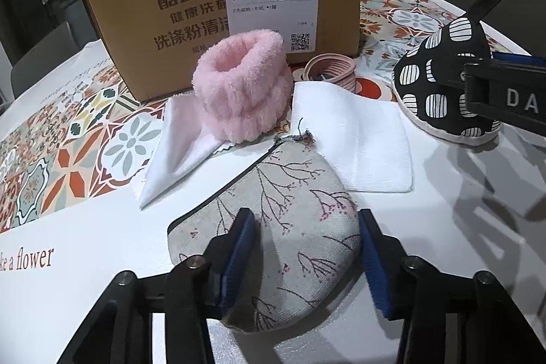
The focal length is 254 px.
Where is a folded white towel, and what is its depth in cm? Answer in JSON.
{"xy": [356, 134], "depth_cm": 16.6}
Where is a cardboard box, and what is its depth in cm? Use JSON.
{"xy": [220, 7], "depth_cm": 16.7}
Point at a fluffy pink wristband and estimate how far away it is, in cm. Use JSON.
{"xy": [242, 84], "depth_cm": 13.9}
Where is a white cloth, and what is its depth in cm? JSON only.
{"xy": [176, 150], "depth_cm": 15.2}
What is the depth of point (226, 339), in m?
0.09
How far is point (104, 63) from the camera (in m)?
0.33
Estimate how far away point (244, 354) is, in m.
0.09
